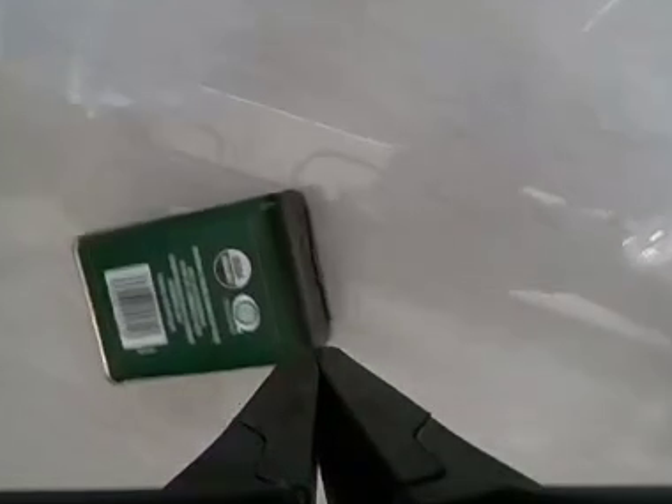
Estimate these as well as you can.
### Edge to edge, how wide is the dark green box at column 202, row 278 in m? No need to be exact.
0.06

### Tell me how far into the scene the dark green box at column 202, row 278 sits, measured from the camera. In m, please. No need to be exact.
0.20

